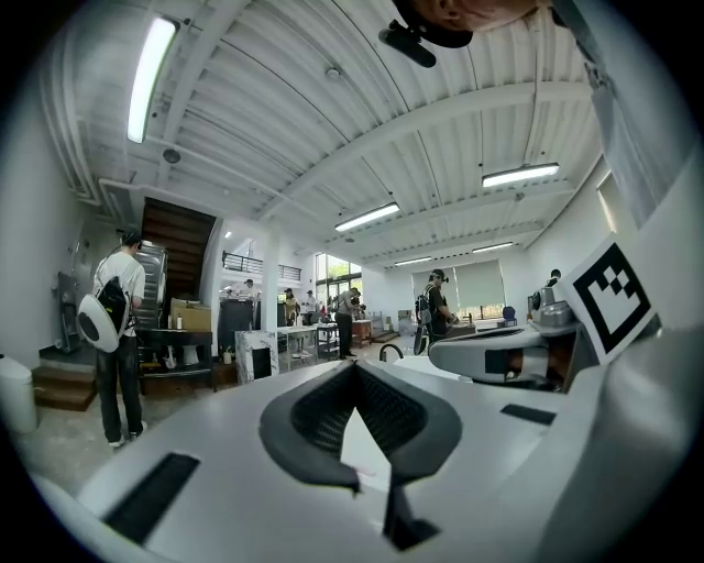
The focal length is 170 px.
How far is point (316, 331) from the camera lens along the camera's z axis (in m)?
3.35

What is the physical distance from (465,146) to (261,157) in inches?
98.60

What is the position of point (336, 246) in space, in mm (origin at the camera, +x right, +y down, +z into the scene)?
(-428, -878, 4204)

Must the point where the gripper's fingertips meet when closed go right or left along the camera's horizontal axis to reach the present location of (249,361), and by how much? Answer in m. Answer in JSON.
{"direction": "left", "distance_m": 1.382}

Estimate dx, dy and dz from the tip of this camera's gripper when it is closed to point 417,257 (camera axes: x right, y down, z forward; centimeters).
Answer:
(207.5, -79.9, 502.0)

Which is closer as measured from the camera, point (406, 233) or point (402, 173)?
point (402, 173)

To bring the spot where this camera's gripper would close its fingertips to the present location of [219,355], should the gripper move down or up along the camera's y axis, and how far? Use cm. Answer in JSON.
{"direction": "down", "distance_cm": 112.8}

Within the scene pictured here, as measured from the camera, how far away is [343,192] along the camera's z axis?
245.6cm

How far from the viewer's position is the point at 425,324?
215.8 centimetres

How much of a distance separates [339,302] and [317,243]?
1.56m

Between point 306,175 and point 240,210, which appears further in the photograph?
point 240,210

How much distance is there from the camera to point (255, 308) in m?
3.00

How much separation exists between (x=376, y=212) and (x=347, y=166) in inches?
32.15

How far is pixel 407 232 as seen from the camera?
392.6 centimetres

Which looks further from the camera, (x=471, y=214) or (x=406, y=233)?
(x=406, y=233)

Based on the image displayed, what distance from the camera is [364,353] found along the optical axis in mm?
3980

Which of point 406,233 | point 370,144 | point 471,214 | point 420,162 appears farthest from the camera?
point 406,233

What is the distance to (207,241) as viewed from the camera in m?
2.57

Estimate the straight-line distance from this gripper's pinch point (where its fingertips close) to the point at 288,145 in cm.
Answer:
224.0

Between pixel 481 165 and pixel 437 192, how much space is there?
817mm

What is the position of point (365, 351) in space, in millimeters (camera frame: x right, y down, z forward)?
(346, 1876, 4218)

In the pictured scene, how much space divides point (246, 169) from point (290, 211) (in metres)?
1.14

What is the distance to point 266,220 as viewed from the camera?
285.0cm

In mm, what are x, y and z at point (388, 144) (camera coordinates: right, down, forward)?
(417, -1580, 1585)

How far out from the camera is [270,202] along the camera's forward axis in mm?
2442

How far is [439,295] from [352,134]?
230.3 centimetres

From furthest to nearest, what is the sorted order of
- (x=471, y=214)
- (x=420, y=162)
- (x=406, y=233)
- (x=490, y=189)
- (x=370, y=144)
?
(x=406, y=233), (x=471, y=214), (x=490, y=189), (x=420, y=162), (x=370, y=144)
